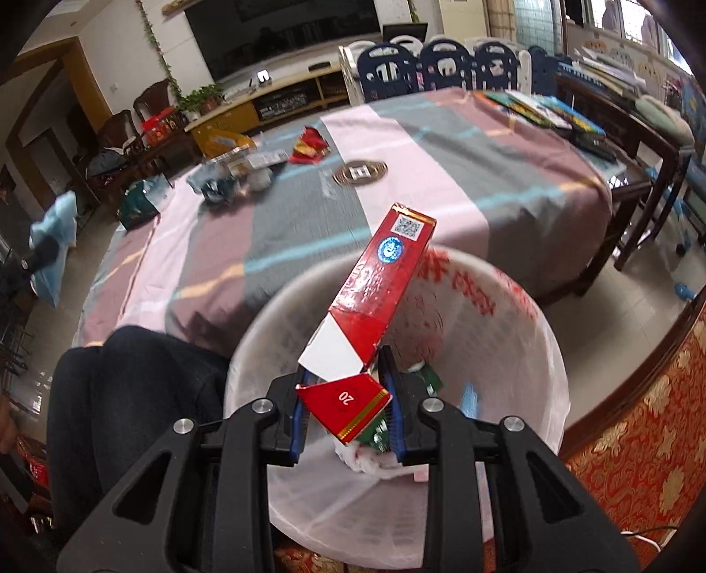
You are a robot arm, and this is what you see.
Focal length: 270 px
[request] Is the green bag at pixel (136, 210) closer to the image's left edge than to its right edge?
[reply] yes
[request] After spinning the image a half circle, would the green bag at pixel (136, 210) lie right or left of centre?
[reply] right
